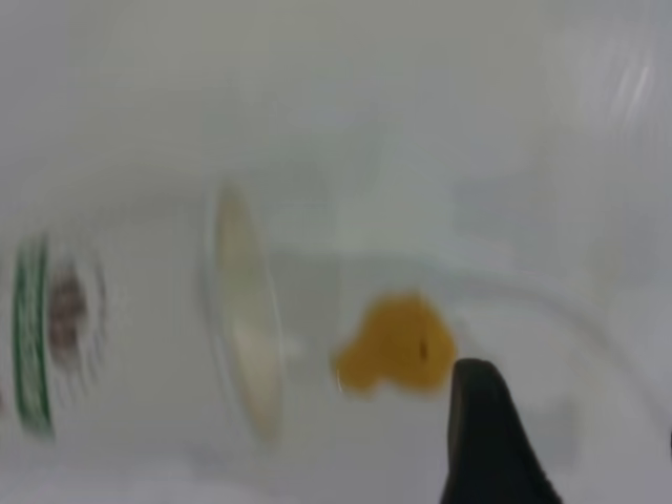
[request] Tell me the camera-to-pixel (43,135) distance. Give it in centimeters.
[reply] 28.1
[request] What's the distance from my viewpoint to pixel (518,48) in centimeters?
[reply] 30.1
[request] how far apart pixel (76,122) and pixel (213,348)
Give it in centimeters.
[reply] 11.5
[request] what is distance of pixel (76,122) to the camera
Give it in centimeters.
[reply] 28.2
